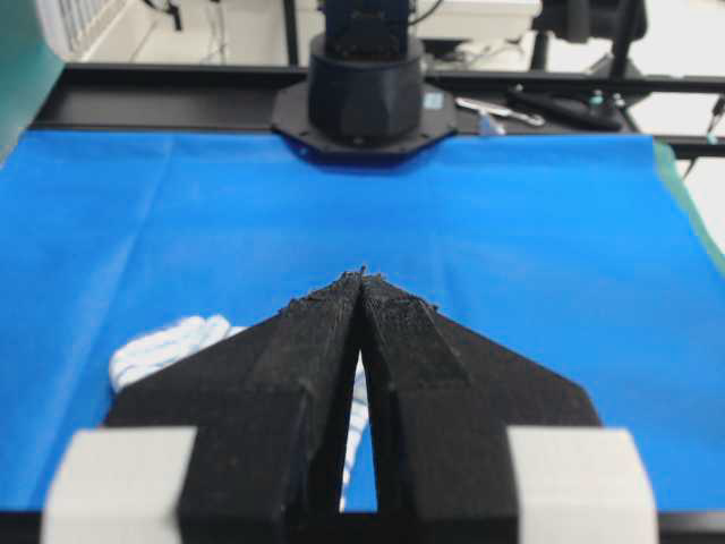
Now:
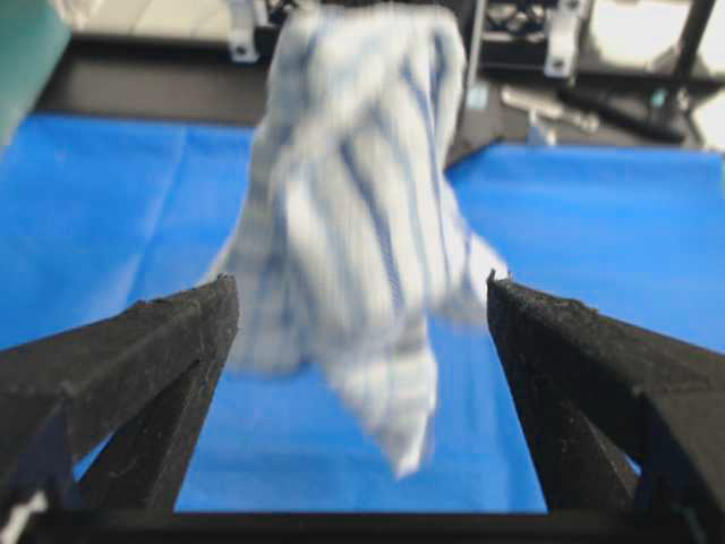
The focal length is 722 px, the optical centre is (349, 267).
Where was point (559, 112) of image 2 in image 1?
[507, 112]
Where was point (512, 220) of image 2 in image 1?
[467, 195]
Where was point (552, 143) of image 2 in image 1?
[501, 133]
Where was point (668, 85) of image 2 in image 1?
[605, 89]
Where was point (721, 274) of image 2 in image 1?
[652, 229]
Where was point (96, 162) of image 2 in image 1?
[92, 166]
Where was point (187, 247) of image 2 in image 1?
[177, 227]
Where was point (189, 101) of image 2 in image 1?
[174, 116]
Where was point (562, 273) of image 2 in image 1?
[511, 234]
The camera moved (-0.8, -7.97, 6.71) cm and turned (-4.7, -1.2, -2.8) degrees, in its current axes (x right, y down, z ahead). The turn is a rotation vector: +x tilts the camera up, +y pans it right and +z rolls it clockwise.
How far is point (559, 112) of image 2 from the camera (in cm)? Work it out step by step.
Same point in image 1: (507, 112)
Lens distortion: small
Without the rotation = (507, 112) rotated by (4.7, 1.2, 2.8) degrees = (535, 56)
Shift in y = 56 − 112 = -56 px
Pixels from centre = 56 − 267 = -211 px
Depth = (focal length × move down − pixels from centre × move ahead) ÷ shift = (722 × (-7.97) − (-211) × 6.71) ÷ (-56) = (-5754.34 − (-1415.81)) ÷ (-56) = -4338.53 ÷ (-56) = 77.5 cm
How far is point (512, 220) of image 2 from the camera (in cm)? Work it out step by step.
Same point in image 1: (467, 195)
Lens distortion: small
Without the rotation = (467, 195) rotated by (4.7, 1.2, 2.8) degrees = (489, 141)
Shift in y = 141 − 220 = -79 px
Pixels from centre = 141 − 267 = -126 px
Depth = (focal length × move down − pixels from centre × move ahead) ÷ shift = (722 × (-7.97) − (-126) × 6.71) ÷ (-79) = (-5754.34 − (-845.46)) ÷ (-79) = -4908.88 ÷ (-79) = 62.1 cm
